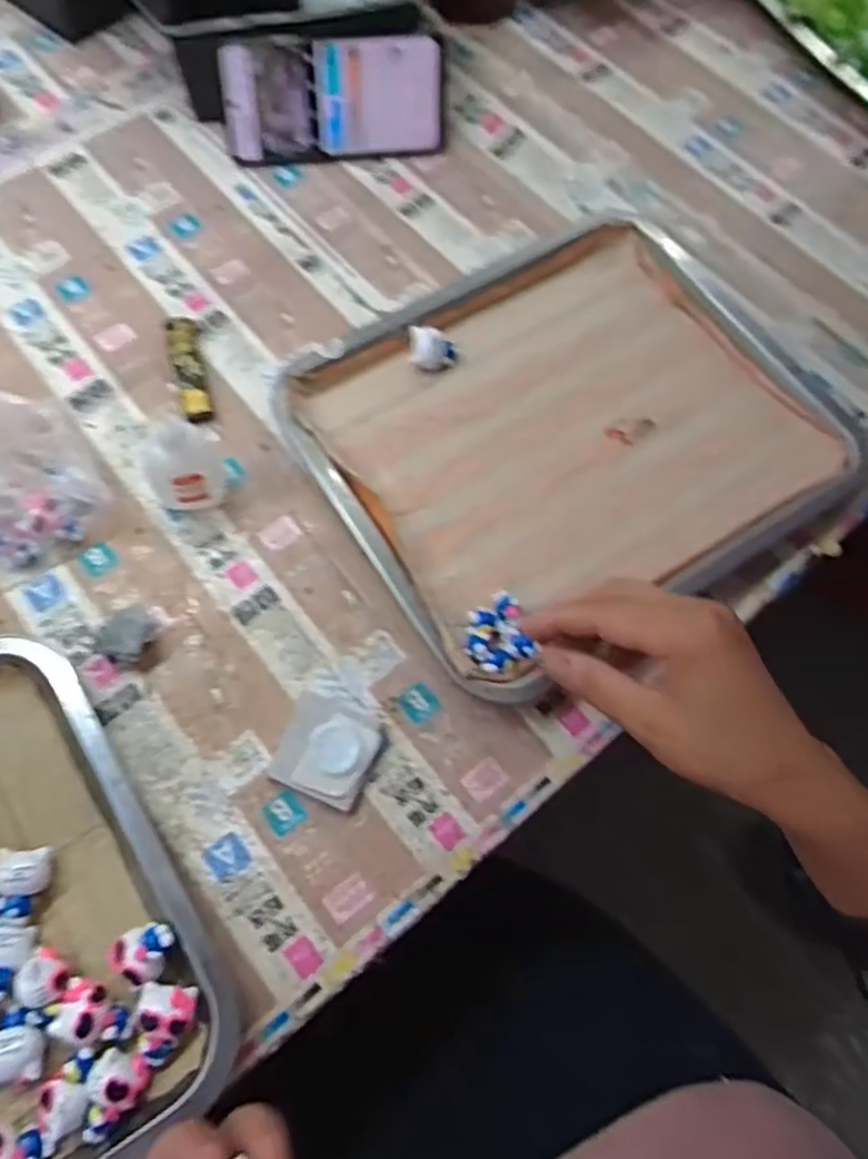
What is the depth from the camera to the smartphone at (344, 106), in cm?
57.2
